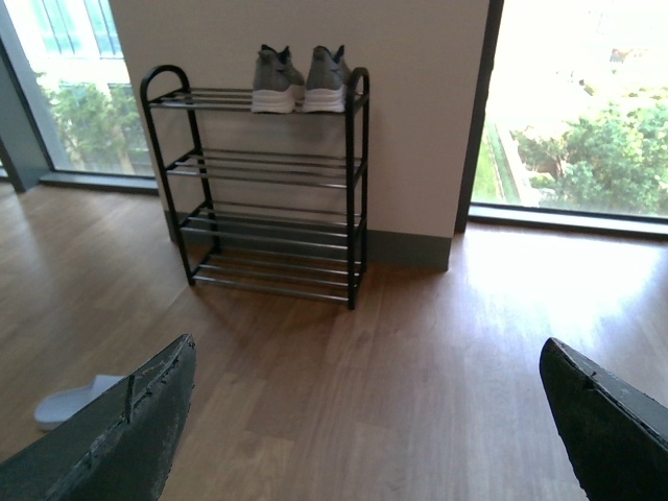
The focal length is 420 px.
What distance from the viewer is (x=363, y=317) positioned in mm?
1028

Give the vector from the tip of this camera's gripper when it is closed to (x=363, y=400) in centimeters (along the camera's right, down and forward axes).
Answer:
(5.0, 26.5, 72.3)

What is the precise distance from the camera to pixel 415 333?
3.209ft

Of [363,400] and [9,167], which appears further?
[9,167]

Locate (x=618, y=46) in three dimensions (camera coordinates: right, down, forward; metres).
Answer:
(0.782, -0.576, 1.134)

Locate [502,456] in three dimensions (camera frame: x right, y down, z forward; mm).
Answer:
(294, 352, 720)

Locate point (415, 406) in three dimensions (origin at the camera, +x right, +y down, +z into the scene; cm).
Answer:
(15.9, 29.5, 80.9)

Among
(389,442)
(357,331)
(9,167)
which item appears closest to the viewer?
(389,442)

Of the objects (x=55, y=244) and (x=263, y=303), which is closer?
(x=263, y=303)

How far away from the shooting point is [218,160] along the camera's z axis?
46.49 inches

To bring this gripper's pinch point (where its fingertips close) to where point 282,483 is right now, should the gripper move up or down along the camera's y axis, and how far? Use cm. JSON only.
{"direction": "down", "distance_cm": 35.8}

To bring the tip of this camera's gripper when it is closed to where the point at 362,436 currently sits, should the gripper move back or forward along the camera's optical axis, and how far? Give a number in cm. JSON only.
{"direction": "forward", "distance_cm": 65.7}

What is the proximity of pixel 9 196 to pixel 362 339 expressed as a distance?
63.51 inches

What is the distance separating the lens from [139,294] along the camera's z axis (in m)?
1.127

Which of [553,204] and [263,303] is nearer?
[263,303]

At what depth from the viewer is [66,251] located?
1314mm

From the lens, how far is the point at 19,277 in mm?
1196

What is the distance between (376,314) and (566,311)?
0.474 m

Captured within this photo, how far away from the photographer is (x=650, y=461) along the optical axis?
69 mm

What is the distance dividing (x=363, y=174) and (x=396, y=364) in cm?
50.4

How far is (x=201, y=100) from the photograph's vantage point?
108.6 centimetres

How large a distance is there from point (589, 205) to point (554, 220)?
0.436ft

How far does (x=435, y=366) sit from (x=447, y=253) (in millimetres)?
395

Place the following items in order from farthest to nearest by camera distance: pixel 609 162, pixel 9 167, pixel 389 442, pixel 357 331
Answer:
pixel 9 167, pixel 609 162, pixel 357 331, pixel 389 442

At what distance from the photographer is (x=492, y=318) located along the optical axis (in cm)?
101.5

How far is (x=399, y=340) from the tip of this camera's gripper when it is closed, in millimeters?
888

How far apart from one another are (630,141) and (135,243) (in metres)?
1.580
